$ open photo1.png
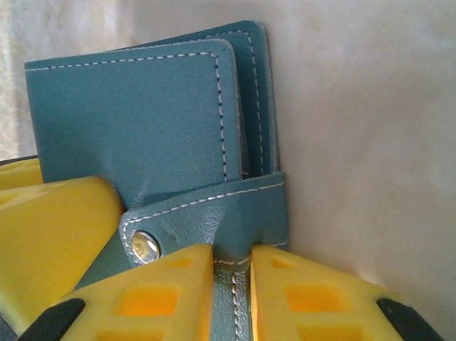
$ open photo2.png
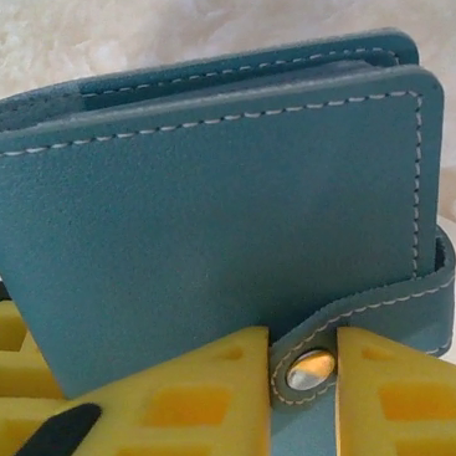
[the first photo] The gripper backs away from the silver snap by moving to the right.
